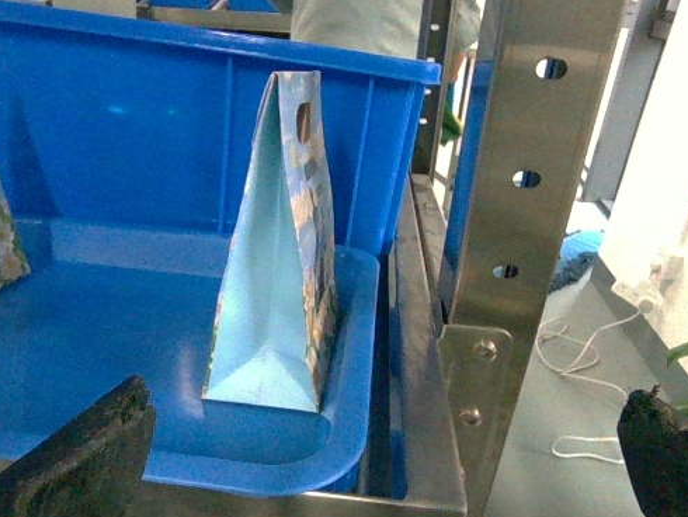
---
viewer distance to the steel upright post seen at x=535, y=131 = 0.258 m
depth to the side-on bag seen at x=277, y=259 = 0.263 m
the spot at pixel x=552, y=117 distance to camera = 0.255 m
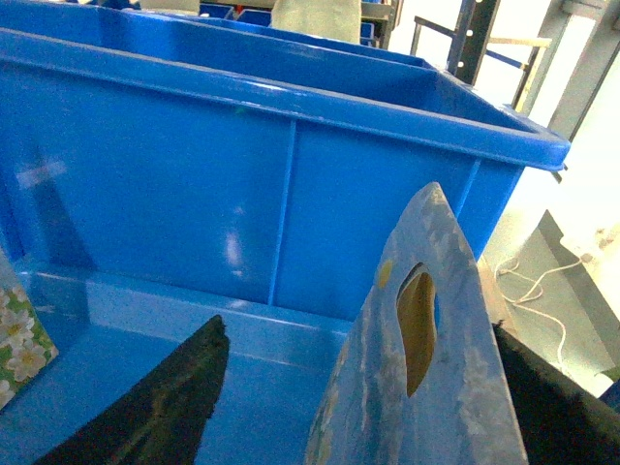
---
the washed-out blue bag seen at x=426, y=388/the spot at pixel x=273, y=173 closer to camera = The washed-out blue bag seen at x=426, y=388
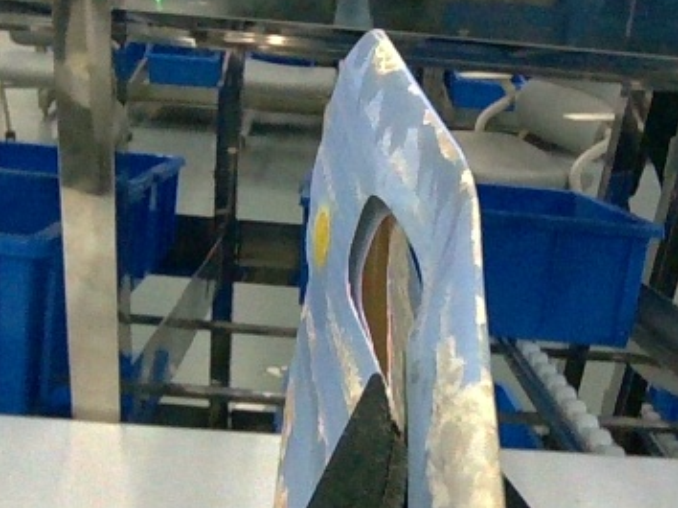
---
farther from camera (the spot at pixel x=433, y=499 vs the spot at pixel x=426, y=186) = The spot at pixel x=426, y=186
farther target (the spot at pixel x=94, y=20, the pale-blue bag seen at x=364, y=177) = The spot at pixel x=94, y=20
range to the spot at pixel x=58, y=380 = 0.694 m
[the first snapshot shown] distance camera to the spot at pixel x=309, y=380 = 0.273 m
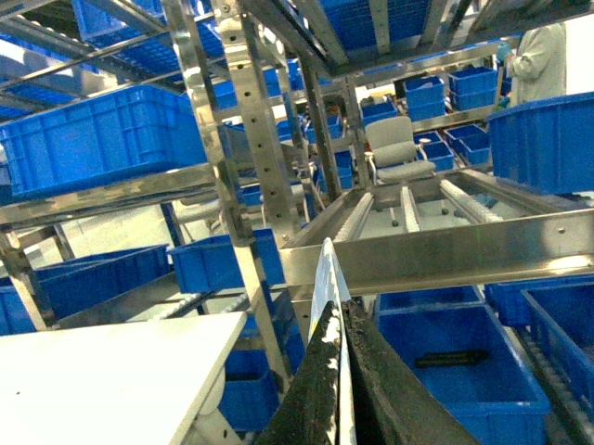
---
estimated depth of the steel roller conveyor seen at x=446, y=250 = 0.595 m
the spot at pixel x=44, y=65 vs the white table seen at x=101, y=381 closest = The white table seen at x=101, y=381
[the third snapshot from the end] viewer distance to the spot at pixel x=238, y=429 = 0.224 m
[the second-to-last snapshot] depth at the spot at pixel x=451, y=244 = 0.085 m
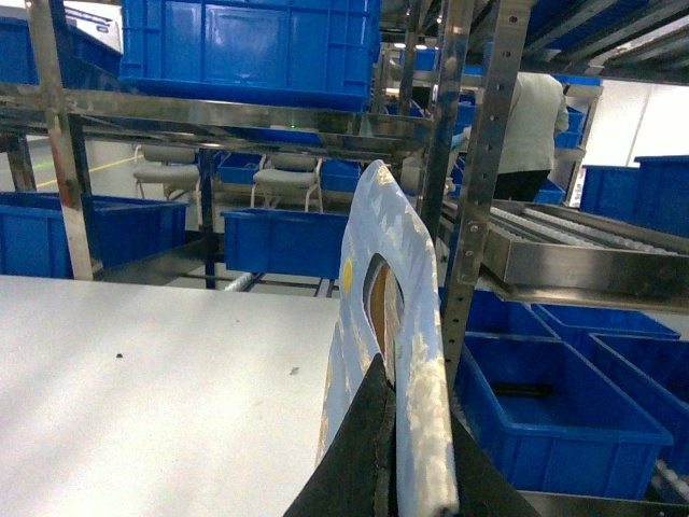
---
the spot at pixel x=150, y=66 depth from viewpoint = 0.689 m
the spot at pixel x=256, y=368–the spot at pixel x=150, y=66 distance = 0.509 m
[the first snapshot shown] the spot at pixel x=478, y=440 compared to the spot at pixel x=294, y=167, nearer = The spot at pixel x=294, y=167
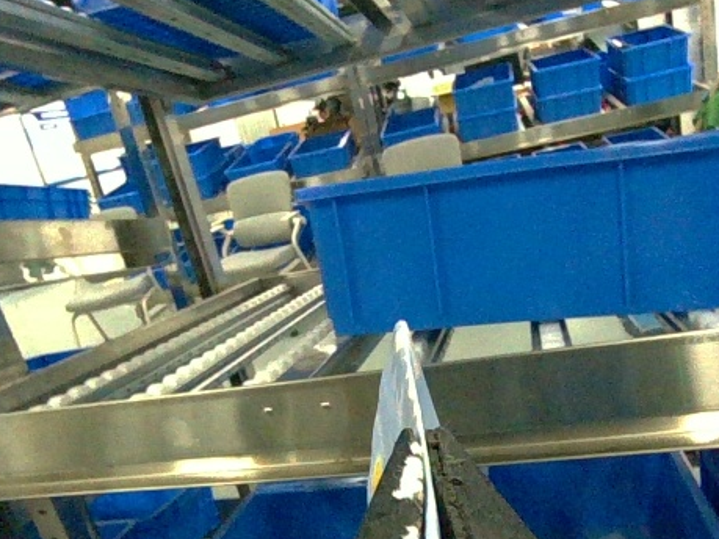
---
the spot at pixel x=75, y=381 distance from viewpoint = 0.894 m
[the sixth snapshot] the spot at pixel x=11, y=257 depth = 0.950 m
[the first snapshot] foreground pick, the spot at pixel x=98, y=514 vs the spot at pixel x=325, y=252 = The spot at pixel x=98, y=514
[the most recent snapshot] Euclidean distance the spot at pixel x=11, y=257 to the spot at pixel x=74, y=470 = 0.419 m
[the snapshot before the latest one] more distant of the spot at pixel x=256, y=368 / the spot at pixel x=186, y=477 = The spot at pixel x=256, y=368
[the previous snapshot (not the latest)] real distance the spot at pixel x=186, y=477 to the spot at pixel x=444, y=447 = 0.451 m
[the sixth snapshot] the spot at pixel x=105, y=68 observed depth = 1.100 m
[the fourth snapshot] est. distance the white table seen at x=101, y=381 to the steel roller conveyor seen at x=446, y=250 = 0.671 m
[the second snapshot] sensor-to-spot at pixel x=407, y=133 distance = 0.196 m
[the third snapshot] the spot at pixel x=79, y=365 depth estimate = 0.567 m
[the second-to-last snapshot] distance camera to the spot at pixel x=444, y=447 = 0.068 m
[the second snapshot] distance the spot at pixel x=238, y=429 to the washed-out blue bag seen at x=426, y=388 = 0.172 m
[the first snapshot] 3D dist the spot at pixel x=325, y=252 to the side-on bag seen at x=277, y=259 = 0.067 m
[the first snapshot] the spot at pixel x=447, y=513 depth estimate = 0.189 m
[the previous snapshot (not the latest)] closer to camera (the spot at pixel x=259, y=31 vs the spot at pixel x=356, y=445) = The spot at pixel x=356, y=445
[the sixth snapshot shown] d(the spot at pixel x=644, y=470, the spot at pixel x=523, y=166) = 0.755 m
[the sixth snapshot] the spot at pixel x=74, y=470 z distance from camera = 0.676 m
